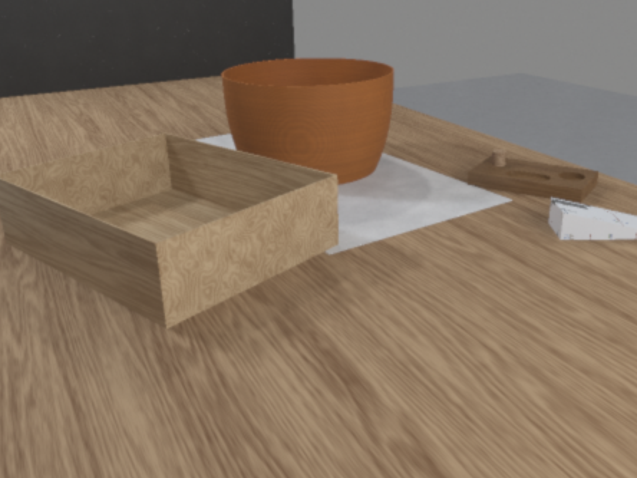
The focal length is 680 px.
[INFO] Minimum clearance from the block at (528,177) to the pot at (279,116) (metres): 0.133
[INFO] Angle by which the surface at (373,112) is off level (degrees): 86
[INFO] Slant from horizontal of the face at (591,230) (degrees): 90
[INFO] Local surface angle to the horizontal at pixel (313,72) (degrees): 88
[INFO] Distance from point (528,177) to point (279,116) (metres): 0.356
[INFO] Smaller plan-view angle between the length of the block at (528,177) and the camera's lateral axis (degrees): 34
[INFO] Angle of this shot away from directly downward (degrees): 67
